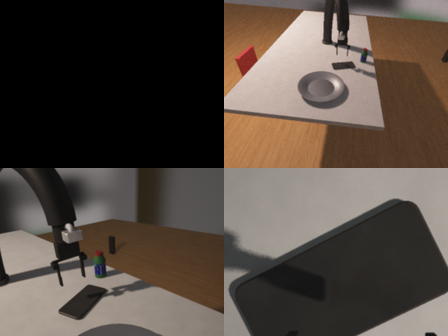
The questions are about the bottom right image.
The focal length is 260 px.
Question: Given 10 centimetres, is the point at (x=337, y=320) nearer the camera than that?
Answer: no

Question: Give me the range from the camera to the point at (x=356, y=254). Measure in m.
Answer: 0.197 metres

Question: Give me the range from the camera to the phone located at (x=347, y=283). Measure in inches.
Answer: 7.8 inches

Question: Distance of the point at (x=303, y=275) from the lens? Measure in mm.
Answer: 203 millimetres

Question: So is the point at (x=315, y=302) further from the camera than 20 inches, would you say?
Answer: no

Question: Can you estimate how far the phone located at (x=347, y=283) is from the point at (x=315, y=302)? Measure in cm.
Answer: 2.9 centimetres

